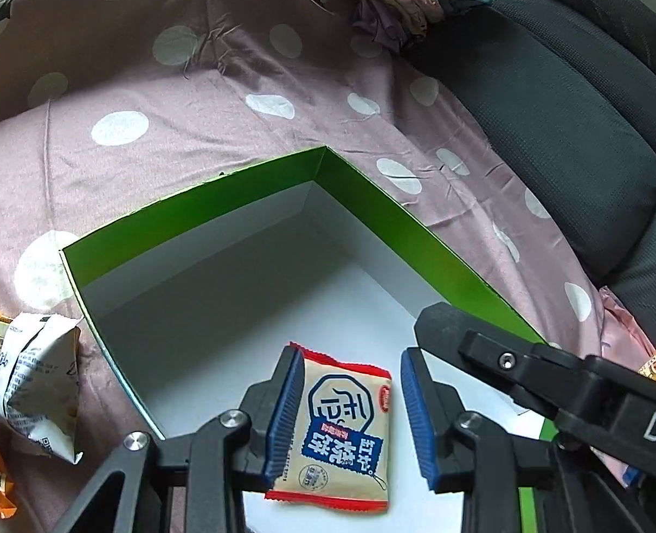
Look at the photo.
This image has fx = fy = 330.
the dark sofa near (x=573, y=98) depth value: 49.3 centimetres
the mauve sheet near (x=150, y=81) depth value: 34.9 centimetres
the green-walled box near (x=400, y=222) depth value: 23.1 centimetres
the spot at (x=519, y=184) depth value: 52.1 centimetres
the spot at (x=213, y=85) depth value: 38.2 centimetres
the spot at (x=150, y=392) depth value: 16.4 centimetres
